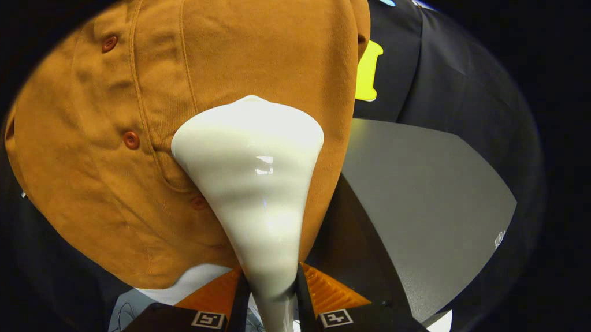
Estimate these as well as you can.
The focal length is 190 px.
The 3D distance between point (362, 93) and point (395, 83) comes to 8.7 inches.
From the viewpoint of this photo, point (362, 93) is 27.0 inches away.
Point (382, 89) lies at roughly 27.9 inches from the camera.
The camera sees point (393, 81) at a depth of 27.3 inches.
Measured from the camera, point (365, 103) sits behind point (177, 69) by 25.2 inches.
